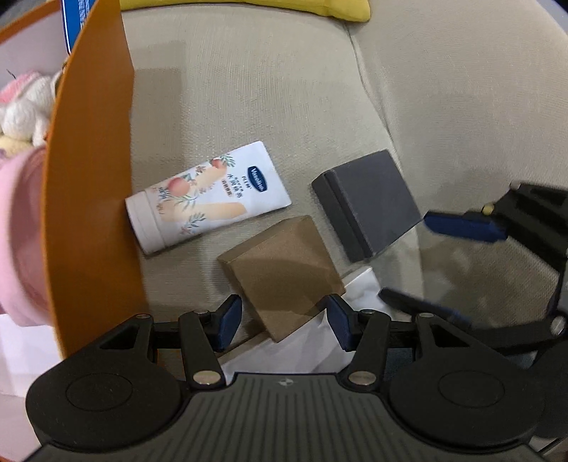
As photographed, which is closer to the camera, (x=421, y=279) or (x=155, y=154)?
(x=155, y=154)

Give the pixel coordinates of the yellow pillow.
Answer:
[318,8]

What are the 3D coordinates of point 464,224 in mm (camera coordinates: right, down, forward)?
(129, -15, 173)

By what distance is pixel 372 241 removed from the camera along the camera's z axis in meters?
0.20

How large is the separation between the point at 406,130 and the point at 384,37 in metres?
0.14

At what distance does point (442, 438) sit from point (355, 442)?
0.02 m

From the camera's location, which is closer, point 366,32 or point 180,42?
point 180,42

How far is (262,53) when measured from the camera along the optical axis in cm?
21.0

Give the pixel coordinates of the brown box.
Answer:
(282, 277)

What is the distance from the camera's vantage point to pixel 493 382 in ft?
0.16

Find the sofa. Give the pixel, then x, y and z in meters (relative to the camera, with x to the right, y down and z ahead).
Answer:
(284, 89), at (-0.008, -0.138, 0.211)

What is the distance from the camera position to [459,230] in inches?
7.06

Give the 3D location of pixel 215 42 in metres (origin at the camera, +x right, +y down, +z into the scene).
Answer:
(-0.076, -0.196, 0.200)

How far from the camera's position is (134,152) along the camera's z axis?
0.560ft

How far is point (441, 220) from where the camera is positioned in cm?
18.9

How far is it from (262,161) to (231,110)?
0.06 m

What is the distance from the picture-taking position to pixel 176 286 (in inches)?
6.84

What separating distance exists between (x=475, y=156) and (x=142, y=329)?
0.957 ft

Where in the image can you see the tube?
(209, 197)

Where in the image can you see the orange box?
[92,199]

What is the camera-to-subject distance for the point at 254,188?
0.19 m
